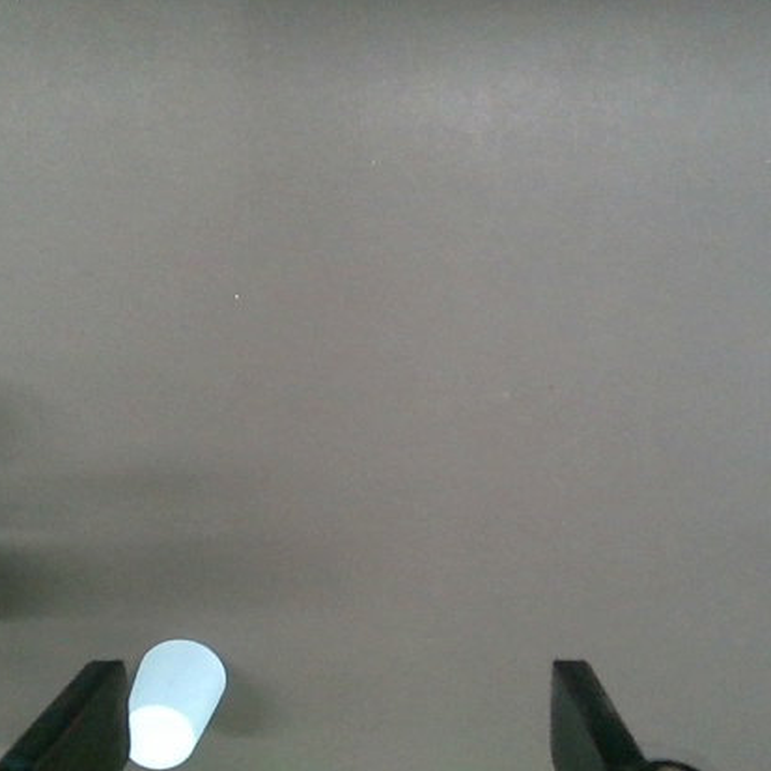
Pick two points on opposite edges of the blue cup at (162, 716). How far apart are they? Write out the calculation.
True span ≈ 10.8 cm
Edge pixels: (138, 765), (199, 643)
Span in pixels = sqrt((199 - 138)^2 + (765 - 643)^2) = 136 px
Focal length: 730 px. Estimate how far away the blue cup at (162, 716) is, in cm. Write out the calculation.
Depth = focal length * true span / span in pixels = 730 * 10.8 / 136 = 58.0 cm
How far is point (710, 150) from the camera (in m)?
0.53
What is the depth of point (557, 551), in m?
0.61
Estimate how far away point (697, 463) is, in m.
0.59
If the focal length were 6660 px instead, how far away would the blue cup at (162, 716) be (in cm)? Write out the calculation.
Depth = focal length * true span / span in pixels = 6660 * 10.8 / 136 = 528.9 cm
